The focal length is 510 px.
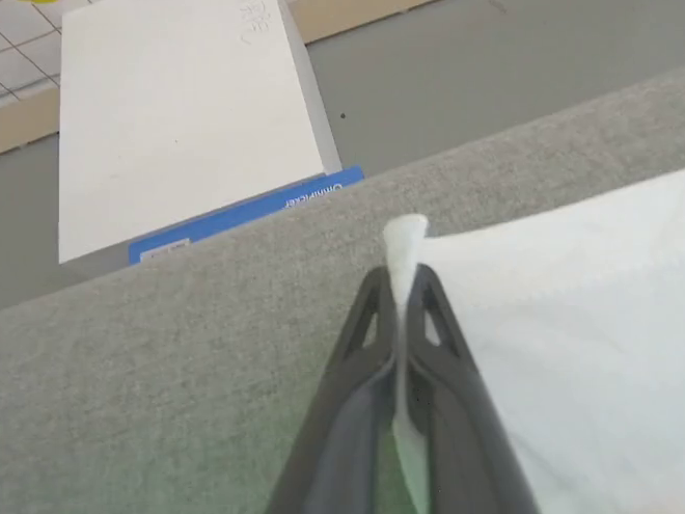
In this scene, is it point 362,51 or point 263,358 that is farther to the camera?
point 362,51

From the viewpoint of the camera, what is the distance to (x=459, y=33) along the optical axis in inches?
23.18

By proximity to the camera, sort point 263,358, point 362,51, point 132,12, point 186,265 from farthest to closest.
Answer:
point 362,51, point 132,12, point 186,265, point 263,358

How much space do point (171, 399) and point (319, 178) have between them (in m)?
0.28

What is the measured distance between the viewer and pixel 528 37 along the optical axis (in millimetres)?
561

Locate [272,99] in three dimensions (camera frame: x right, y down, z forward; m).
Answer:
(-0.057, -0.129, 0.420)

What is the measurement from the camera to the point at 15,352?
0.461 feet

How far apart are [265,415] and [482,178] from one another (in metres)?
0.08

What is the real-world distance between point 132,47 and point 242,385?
477 mm

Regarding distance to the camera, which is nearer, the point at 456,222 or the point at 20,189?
the point at 456,222

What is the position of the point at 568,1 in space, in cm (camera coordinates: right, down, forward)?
(26.2, -29.8, 56.6)

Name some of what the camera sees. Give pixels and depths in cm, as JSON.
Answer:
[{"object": "grey felt table", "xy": [30, 409], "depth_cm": 12.9}]

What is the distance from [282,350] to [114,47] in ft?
1.61

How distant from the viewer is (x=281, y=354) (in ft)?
0.38

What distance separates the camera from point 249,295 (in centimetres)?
12.7

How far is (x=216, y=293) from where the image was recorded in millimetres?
130

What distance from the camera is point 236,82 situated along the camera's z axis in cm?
43.8

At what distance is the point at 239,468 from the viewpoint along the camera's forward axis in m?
0.11
